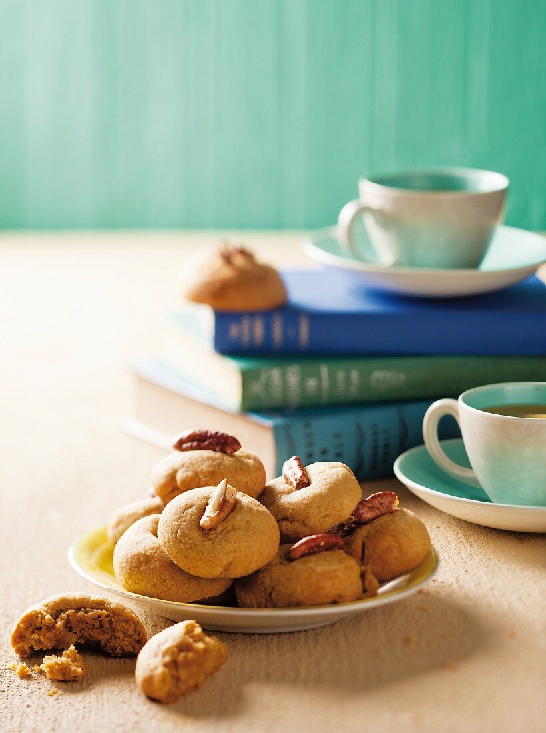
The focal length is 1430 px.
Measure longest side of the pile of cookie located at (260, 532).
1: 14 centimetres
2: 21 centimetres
1
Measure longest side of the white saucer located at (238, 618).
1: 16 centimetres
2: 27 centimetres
1
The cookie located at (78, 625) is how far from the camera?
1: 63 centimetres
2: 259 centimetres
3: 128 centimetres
1
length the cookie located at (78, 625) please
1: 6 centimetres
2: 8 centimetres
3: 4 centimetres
1
